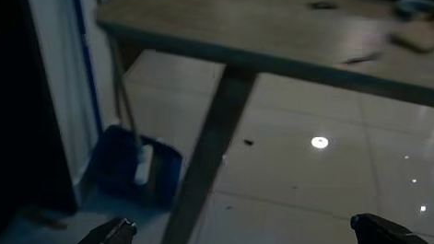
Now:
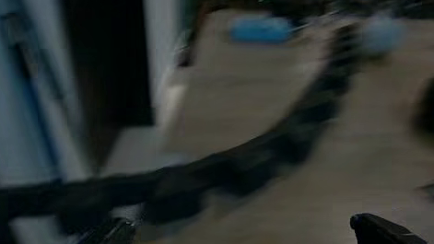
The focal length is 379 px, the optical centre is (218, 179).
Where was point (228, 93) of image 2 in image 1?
out of view
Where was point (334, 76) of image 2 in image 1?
out of view
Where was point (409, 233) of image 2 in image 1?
on the gripper
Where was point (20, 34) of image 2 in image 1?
out of view
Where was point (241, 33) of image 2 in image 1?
out of view
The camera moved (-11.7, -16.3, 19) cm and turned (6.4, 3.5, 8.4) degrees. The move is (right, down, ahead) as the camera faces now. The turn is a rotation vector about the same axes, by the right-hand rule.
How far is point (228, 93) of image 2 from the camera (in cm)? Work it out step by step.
Match in image 1: out of view, so can't triangulate
Estimated depth ≈ 39.0 cm
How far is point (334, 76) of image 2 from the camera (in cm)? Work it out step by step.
Match in image 1: out of view, so can't triangulate
Estimated depth ≈ 38.7 cm
